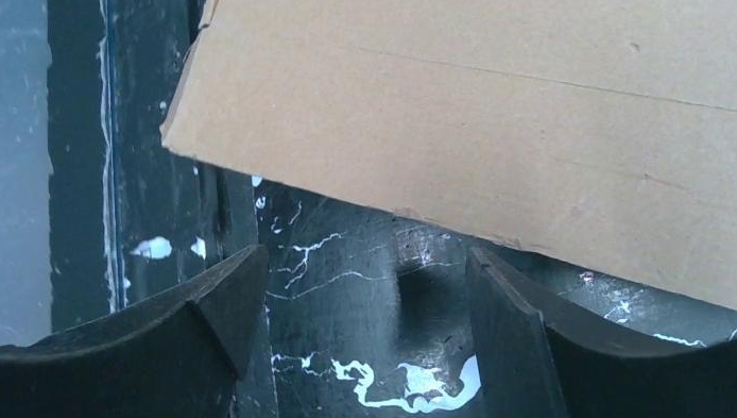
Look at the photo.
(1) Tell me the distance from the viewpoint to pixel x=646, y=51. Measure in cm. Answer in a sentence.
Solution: Relative to the camera, pixel x=646, y=51 sits at a depth of 14.6 cm.
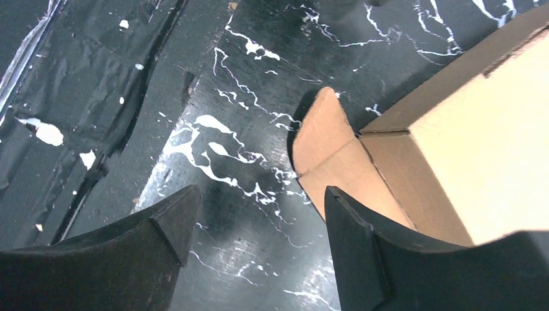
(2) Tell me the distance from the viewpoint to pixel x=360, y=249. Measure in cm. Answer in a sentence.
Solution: Relative to the camera, pixel x=360, y=249 sits at a depth of 9.0 cm.
